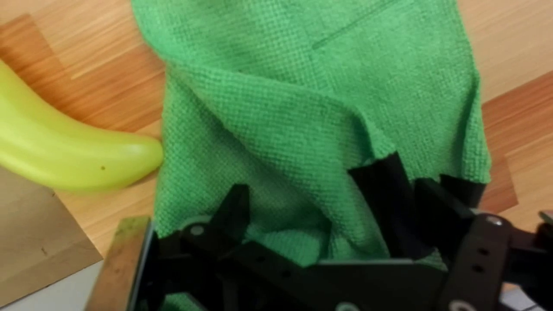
[request] Looking at this photo, what's the depth of the towel at (268, 103), in inches? Leave out the unit. Write "n/a" for anything that's not in the picture.
[reply] 5.0
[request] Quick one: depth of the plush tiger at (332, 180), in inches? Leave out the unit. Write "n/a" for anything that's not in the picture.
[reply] n/a
